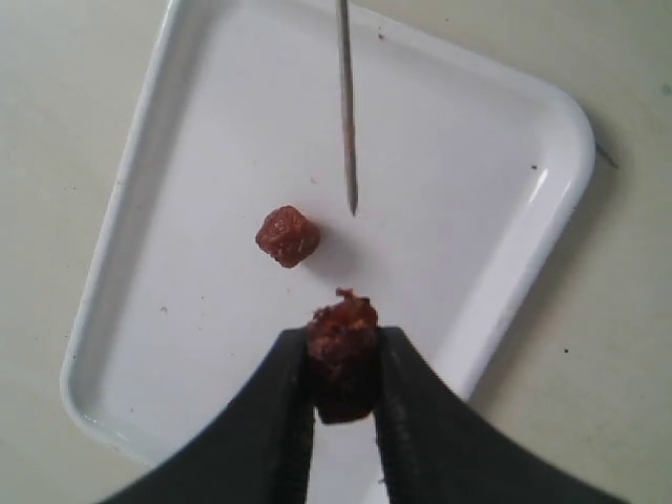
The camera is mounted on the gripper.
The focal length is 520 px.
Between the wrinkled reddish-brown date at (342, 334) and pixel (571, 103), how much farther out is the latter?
9.0cm
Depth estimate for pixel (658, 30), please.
19.5cm
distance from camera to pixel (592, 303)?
21.9cm
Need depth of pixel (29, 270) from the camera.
28.8cm
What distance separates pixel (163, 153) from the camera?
25.3cm
